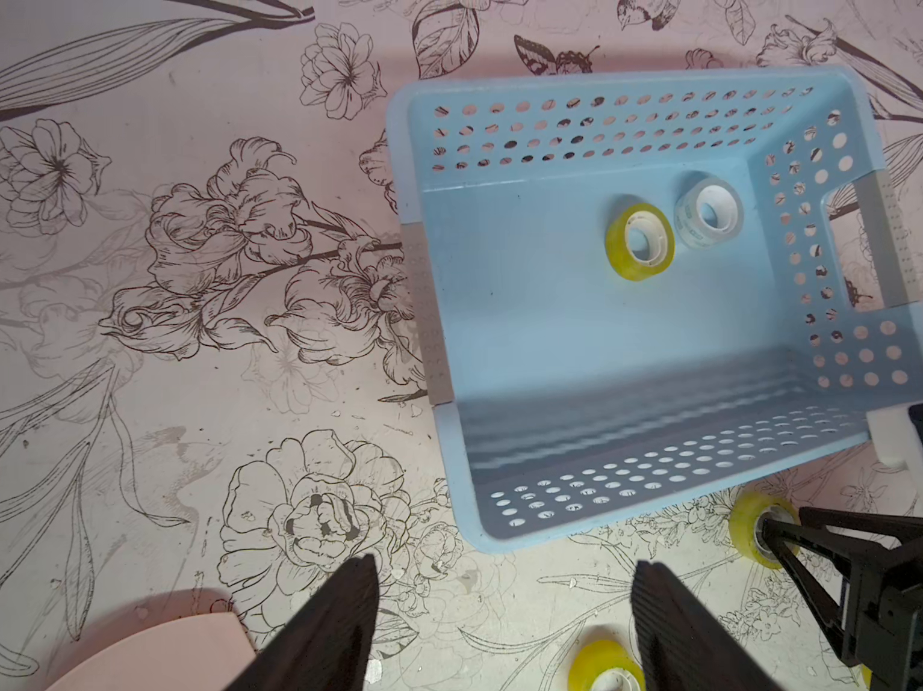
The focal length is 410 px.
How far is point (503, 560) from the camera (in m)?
0.259
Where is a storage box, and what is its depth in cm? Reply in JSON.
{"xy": [573, 124], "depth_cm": 24.2}
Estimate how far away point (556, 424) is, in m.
0.272
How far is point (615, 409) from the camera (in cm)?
28.1
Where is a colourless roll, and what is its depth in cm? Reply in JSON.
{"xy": [708, 211], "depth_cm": 31.2}
